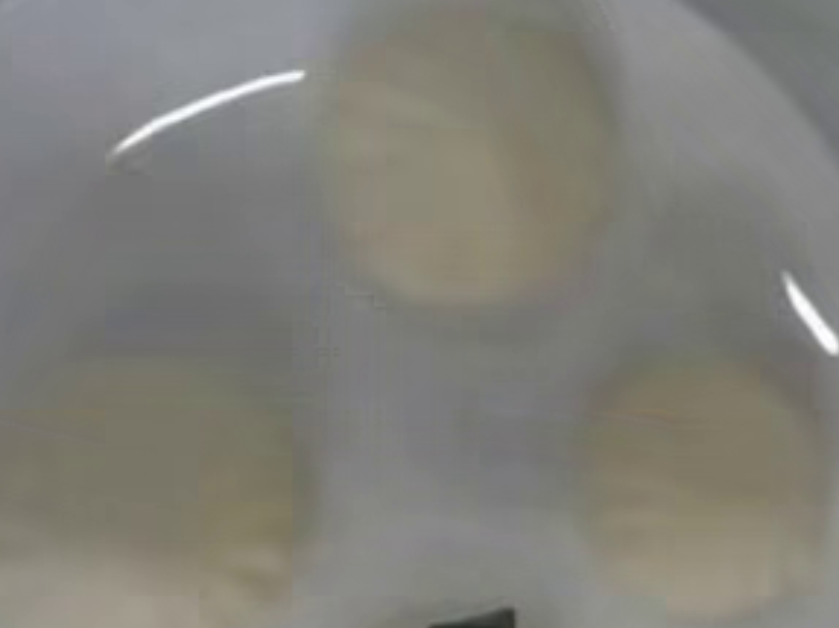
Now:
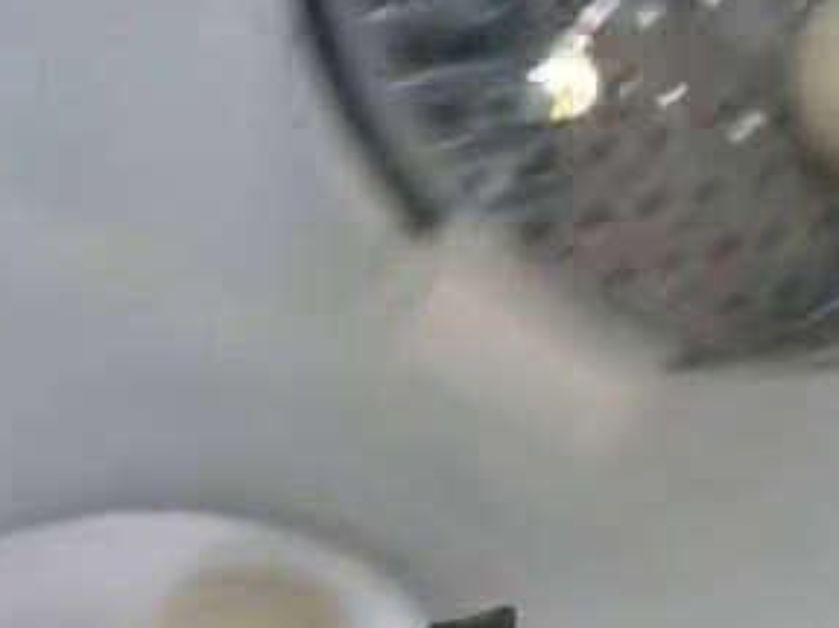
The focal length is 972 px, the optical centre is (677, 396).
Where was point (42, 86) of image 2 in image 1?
out of view
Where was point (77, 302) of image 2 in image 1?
out of view
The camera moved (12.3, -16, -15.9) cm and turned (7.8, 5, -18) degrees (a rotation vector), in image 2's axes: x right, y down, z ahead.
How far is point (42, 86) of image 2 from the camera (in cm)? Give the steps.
Same point in image 1: out of view, so can't triangulate
Estimated depth ≈ 40.3 cm
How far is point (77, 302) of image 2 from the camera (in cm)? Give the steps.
Same point in image 1: out of view, so can't triangulate
Estimated depth ≈ 41.0 cm
